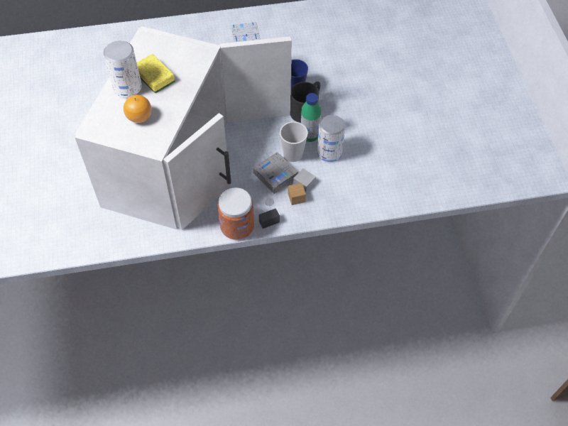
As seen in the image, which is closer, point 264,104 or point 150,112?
point 150,112

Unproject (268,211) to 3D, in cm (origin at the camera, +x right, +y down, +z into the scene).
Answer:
(-4.0, -0.4, 186.4)

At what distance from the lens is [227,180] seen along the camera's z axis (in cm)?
183.2

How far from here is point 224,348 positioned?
2.654 metres

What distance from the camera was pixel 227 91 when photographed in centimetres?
194.7

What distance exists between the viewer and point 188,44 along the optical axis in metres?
1.816

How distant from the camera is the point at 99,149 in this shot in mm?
1670

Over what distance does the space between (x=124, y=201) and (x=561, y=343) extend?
1683 mm

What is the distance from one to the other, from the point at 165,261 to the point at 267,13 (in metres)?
1.043

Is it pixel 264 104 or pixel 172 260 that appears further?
pixel 172 260

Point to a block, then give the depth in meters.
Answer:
(304, 179), 1.925 meters

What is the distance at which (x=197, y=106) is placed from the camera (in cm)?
202.4

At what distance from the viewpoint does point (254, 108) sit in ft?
6.619

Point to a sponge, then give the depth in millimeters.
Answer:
(155,73), 1729 millimeters

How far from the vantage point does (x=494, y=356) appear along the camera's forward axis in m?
2.646

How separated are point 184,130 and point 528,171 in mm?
919

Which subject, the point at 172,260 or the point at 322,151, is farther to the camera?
the point at 172,260

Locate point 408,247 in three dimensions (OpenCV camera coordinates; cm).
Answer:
(47.7, 13.2, 287.9)

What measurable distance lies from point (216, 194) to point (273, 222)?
0.164m
